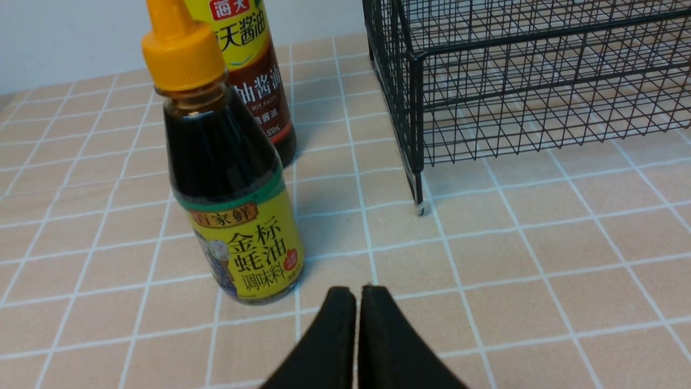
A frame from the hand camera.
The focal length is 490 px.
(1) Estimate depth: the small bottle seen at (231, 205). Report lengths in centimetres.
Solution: 22.8 centimetres
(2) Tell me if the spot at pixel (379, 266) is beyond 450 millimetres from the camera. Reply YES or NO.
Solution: NO
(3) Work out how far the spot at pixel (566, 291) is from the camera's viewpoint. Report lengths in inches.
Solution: 10.6 inches
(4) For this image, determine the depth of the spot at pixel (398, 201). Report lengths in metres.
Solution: 0.335 metres
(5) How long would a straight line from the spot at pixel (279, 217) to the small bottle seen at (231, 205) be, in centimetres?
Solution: 3.1 centimetres
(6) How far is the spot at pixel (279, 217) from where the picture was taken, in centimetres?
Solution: 25.1 centimetres
